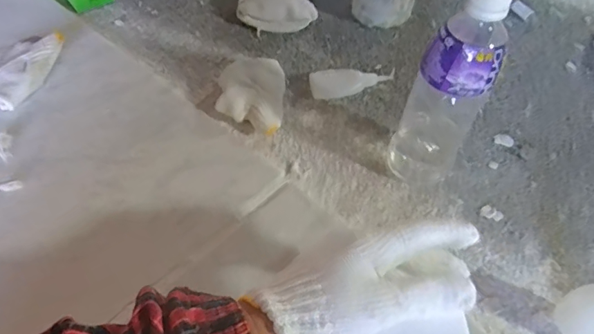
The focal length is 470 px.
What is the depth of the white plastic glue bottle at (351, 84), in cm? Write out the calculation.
Opposite edges: (310, 87), (393, 75)
Actual size ≈ 10.4 cm
Size in the image = √((393 - 310)² + (87 - 75)²) = 84 px
Depth = focal length × actual size / size in the image = 470 × 10.4 / 84 = 58.2 cm
